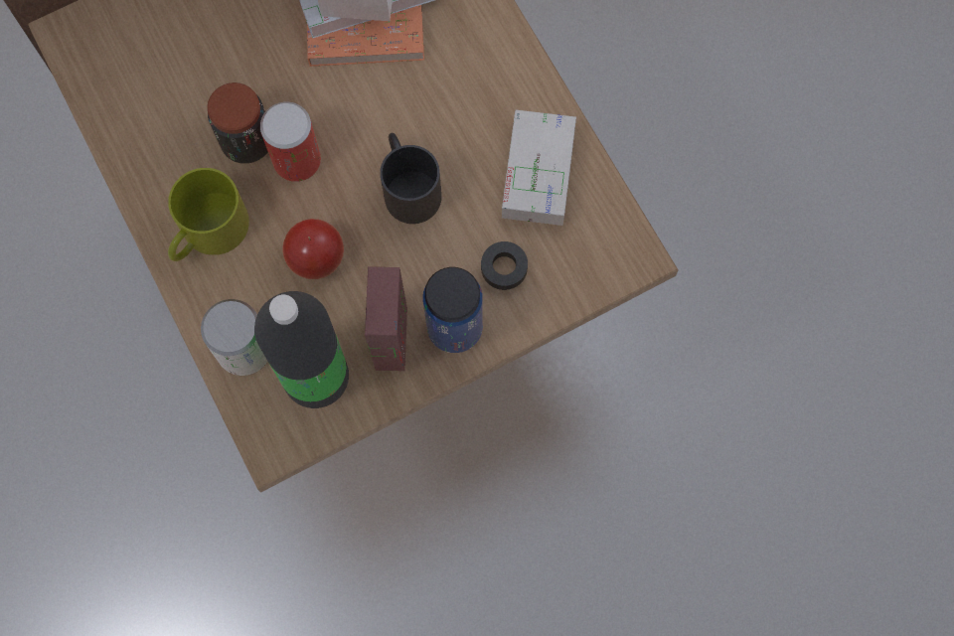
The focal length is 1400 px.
- Which is more close to camera, the surface at (561, 341) or the bottle at (302, 349)? Reply in plain English.
- The bottle at (302, 349).
- Which is more close to camera, the surface at (138, 267) or the jar at (453, 309)? Reply in plain English.
- The jar at (453, 309).
- Which is more close to camera, the surface at (938, 629) or the surface at (399, 205)? Reply in plain English.
- The surface at (399, 205).
- Which is more close to camera, the surface at (844, 138) or the surface at (374, 42)? Reply in plain English.
- The surface at (374, 42).
- Need depth of the mug at (410, 182) from the camera. Report lengths in feet. Reply in plain English.
- That's 6.3 feet.
